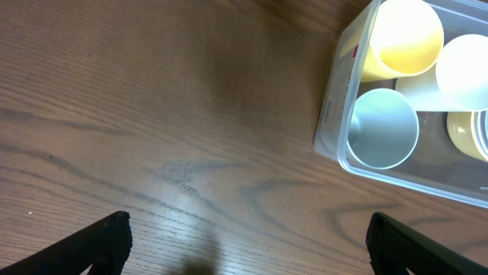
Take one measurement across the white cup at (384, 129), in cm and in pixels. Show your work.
Physical size ≈ 7.6 cm
Edge pixels: (377, 168), (392, 90)
Apparent size = √((392 - 377)² + (168 - 90)²) = 79 px
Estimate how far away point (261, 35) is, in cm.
30.7
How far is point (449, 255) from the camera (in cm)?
6.1
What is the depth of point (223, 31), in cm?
30.3
